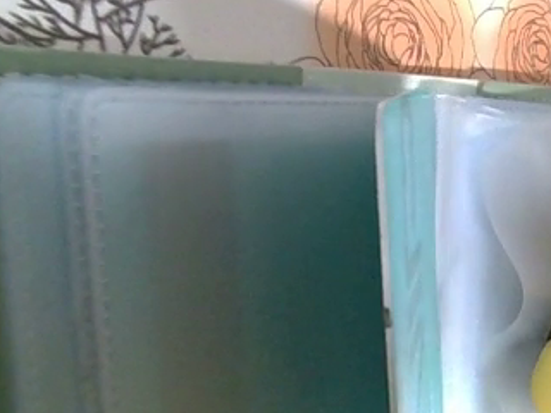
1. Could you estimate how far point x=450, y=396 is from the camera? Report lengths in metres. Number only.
0.13
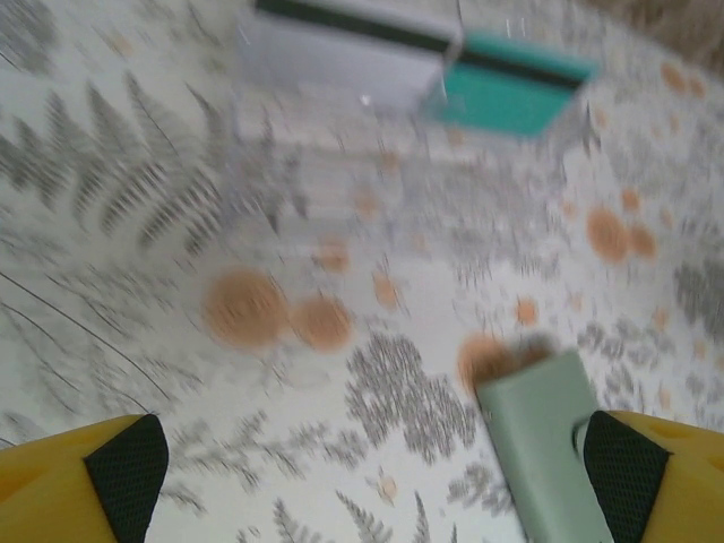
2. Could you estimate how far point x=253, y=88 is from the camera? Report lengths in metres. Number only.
0.26
